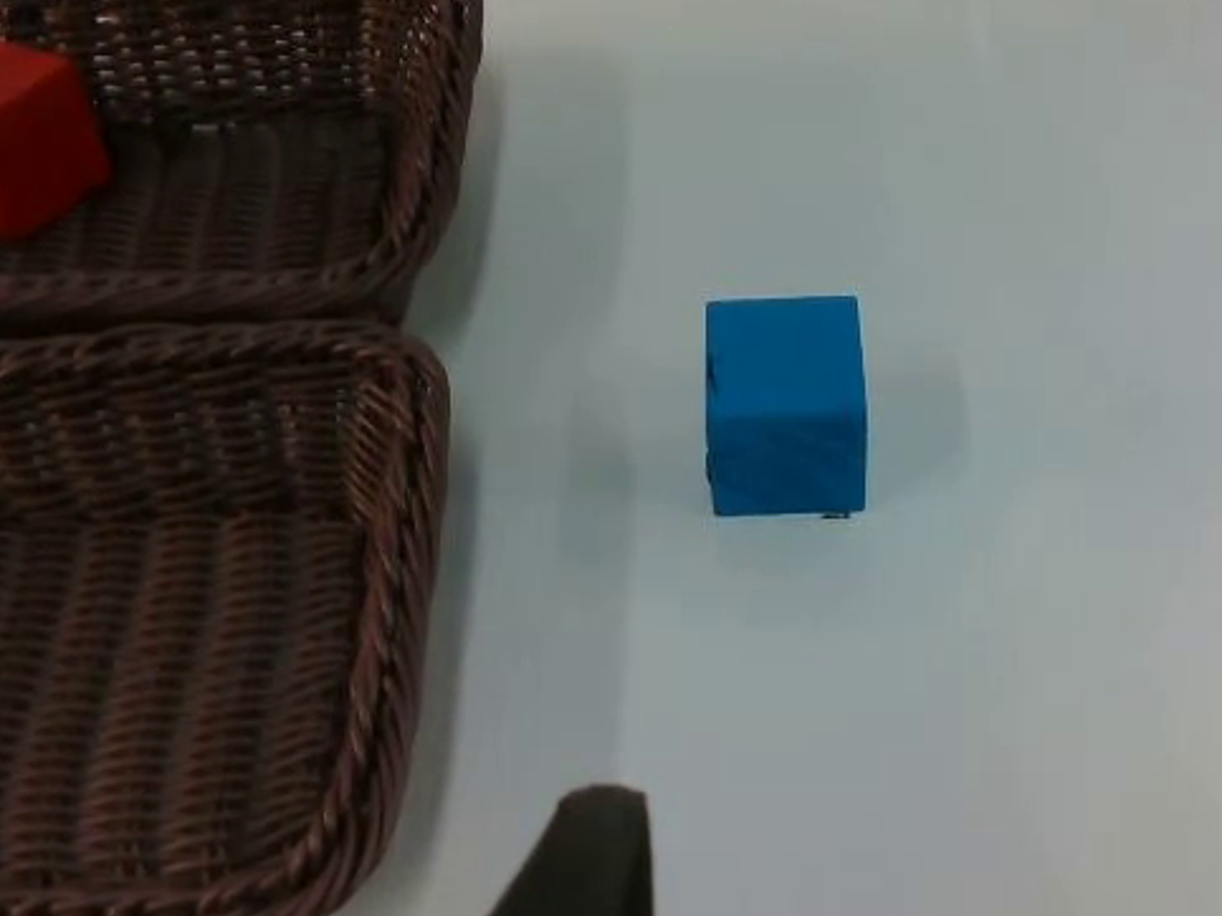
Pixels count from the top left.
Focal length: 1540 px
Input: After a left-right flip of the image, is the blue cube at (785, 390) to the left or right of the red cube at (8, 150)?
Output: left
Input: When the red cube at (8, 150) and the blue cube at (785, 390) are slid together sideways, which edge of the blue cube at (785, 390) makes contact, right or left?
Output: left
